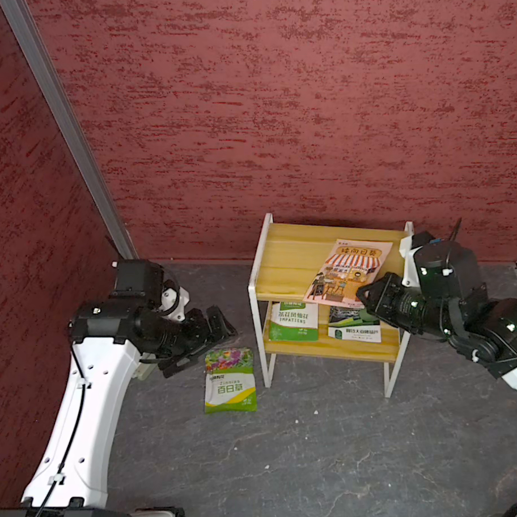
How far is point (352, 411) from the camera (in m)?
0.938
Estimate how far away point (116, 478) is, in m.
0.842
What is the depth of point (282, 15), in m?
0.764
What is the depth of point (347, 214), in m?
1.128
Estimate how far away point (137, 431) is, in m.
0.909
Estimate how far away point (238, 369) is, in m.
1.002
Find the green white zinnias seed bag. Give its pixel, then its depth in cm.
(231, 380), 97.3 cm
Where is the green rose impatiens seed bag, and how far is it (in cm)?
(289, 321), 89.2 cm
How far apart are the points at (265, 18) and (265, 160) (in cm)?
29.9
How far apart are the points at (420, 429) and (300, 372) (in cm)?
30.6
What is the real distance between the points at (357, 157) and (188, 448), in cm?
77.4
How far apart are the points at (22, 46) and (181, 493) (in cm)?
92.5
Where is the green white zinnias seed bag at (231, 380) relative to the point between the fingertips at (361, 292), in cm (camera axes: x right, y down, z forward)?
-27.4, 20.2, 28.7
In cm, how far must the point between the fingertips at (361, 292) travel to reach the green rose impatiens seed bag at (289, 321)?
25.1
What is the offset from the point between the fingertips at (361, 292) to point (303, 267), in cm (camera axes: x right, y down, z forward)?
-10.0, -4.8, 7.9
